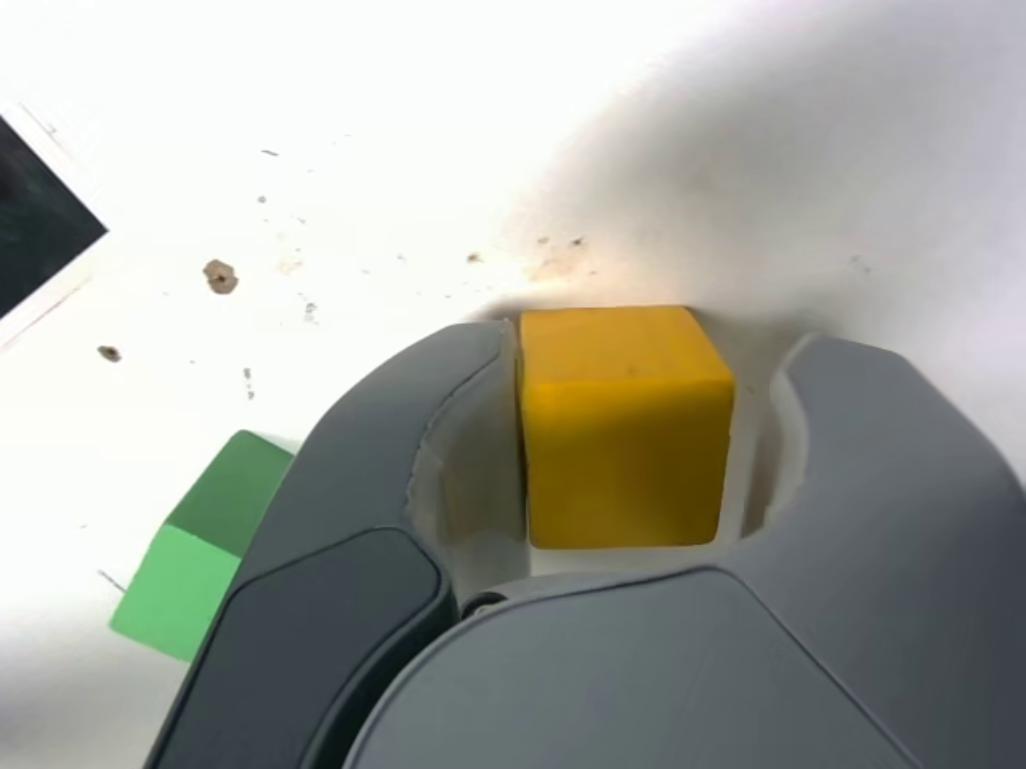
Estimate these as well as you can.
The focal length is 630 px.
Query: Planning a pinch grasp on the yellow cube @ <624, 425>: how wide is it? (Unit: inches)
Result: ~1.5in.
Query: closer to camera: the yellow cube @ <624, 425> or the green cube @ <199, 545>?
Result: The yellow cube.
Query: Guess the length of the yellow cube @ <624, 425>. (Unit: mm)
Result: ~54mm.
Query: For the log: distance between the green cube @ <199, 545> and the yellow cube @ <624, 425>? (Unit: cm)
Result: ~9.5cm.
